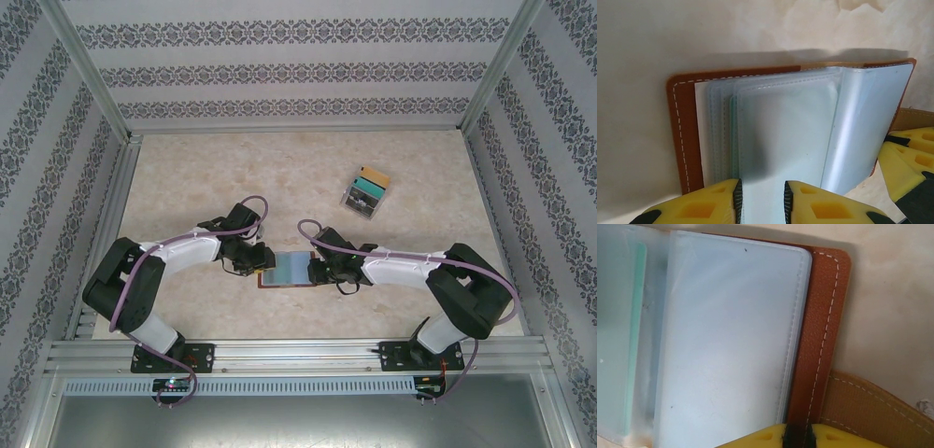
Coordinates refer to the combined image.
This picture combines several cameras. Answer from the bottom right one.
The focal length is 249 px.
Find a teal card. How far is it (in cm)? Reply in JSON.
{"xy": [634, 346], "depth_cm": 10.3}
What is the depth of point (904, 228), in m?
0.078
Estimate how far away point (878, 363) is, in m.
0.085
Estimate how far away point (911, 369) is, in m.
0.082
